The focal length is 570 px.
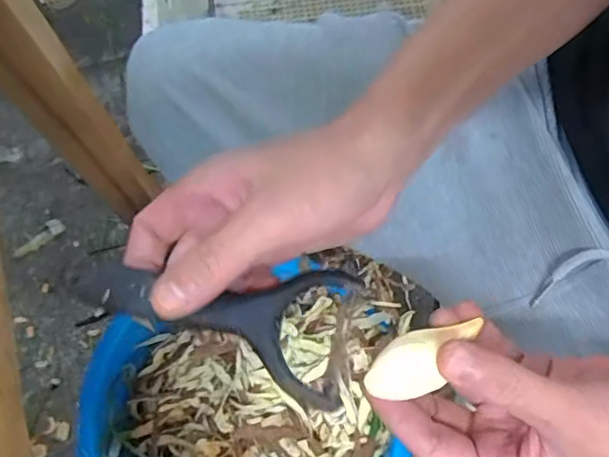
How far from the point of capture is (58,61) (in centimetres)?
57.5

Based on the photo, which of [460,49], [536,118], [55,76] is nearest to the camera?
[460,49]

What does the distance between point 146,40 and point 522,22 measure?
0.352 m

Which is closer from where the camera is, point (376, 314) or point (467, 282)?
point (467, 282)

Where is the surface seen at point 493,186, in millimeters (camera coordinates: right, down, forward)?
(138, -30, 415)

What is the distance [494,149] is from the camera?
420mm

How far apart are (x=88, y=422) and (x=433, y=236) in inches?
16.64

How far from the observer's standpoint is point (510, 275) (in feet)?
1.322

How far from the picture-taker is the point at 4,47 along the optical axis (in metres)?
0.484

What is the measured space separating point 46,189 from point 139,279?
2.849ft

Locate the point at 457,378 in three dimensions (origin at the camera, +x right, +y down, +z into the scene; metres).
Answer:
(0.068, 0.067, 0.255)

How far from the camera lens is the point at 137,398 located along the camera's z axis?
2.264ft

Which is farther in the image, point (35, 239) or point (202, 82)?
point (35, 239)

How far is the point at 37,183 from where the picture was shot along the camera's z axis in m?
1.044

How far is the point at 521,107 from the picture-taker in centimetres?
41.0

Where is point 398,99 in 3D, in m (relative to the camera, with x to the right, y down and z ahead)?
(0.045, -0.062, 0.275)

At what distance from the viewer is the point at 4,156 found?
41.75 inches

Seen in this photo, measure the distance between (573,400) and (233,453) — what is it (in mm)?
484

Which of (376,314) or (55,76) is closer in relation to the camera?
(55,76)

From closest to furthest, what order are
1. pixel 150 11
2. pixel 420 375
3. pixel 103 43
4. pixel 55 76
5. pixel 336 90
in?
pixel 420 375, pixel 336 90, pixel 55 76, pixel 150 11, pixel 103 43

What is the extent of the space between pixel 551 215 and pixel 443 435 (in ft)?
0.603

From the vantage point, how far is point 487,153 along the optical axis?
42.2 centimetres

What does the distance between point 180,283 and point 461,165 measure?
255mm
